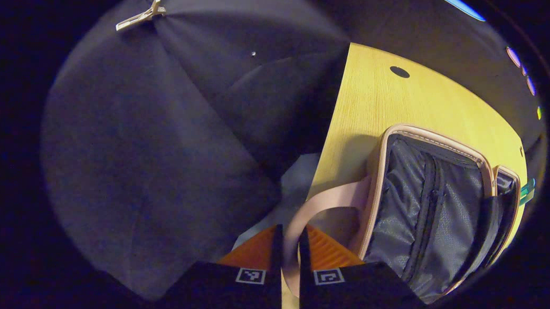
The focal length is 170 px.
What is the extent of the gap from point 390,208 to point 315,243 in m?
0.091

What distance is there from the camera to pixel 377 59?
30.5cm

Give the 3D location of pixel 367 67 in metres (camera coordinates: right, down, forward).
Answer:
(0.198, -0.223, 0.292)

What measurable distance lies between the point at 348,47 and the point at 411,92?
0.855ft

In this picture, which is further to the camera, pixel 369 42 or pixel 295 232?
pixel 369 42

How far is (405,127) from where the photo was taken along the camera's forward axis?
0.468 feet

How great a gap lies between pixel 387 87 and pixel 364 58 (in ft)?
0.419

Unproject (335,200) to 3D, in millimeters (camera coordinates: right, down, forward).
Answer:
(55, 49, 146)

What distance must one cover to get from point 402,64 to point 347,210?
0.439 metres

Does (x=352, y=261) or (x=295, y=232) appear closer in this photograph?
(x=352, y=261)

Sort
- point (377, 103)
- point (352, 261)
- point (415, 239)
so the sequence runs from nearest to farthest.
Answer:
1. point (352, 261)
2. point (415, 239)
3. point (377, 103)

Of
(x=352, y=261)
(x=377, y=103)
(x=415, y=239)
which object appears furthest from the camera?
(x=377, y=103)

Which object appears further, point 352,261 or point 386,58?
point 386,58

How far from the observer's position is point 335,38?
0.342m

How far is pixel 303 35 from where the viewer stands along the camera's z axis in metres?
0.312

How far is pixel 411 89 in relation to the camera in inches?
9.71

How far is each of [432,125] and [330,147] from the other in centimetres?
20.7

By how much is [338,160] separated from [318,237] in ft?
0.391

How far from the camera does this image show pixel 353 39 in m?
0.347

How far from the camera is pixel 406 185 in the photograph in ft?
0.458

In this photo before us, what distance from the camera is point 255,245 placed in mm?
106

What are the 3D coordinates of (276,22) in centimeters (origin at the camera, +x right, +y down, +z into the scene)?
(-1.0, -31.9, 26.0)

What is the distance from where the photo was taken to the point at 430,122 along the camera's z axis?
0.203 meters
